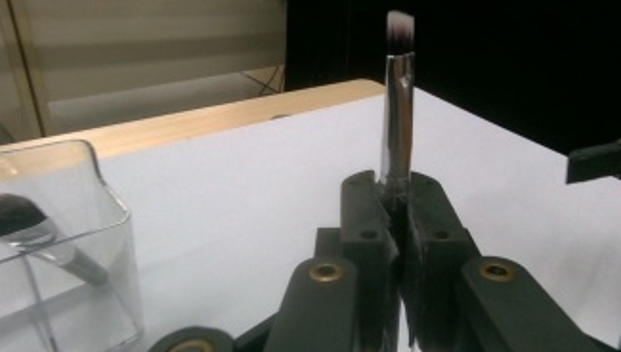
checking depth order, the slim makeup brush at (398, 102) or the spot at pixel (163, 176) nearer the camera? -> the slim makeup brush at (398, 102)
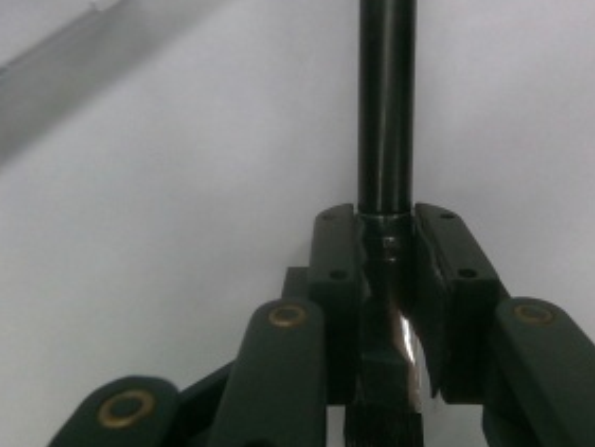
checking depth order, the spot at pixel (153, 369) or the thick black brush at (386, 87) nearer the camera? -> the thick black brush at (386, 87)
